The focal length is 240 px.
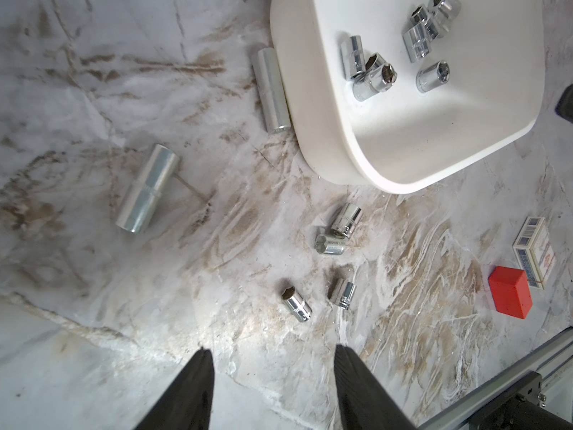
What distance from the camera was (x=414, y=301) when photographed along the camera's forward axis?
0.863 feet

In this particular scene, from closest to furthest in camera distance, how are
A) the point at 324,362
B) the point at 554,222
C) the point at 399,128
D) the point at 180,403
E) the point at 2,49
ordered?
the point at 180,403
the point at 2,49
the point at 324,362
the point at 399,128
the point at 554,222

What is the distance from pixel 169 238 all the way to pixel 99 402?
97 mm

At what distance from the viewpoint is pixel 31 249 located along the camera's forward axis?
11.6cm

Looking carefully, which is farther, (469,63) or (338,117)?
(469,63)

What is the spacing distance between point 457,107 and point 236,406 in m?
0.35

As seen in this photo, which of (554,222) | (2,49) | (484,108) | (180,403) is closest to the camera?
(180,403)

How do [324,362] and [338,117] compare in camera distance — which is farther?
[324,362]

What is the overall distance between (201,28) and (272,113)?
0.07 m

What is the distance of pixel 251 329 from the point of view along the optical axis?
0.574 feet

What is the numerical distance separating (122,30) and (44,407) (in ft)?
0.65

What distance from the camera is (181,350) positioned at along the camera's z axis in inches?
6.00

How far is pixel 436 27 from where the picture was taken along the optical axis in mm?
240

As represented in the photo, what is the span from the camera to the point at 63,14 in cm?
12.1

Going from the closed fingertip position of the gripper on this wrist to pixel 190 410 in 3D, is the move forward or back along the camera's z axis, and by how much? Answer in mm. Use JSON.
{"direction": "back", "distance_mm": 25}

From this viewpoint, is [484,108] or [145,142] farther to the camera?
[484,108]

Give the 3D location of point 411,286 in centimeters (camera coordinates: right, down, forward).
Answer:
(13.1, 7.1, 26.0)

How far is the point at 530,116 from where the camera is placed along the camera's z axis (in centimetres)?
22.9

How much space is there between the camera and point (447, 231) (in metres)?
0.29

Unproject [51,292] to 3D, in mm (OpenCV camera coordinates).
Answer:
(-125, 39, 120)

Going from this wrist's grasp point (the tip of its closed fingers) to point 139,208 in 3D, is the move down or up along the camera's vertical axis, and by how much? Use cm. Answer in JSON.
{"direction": "up", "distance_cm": 5.7}

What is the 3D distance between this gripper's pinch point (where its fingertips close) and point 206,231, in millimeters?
92

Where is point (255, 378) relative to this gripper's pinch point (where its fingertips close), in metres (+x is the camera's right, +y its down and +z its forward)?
(-0.019, 0.062, 0.085)

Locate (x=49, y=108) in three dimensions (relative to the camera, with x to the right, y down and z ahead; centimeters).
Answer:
(-12.1, -5.1, 11.9)

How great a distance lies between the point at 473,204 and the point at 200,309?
332 mm

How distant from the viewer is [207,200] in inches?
6.21

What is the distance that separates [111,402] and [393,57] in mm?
327
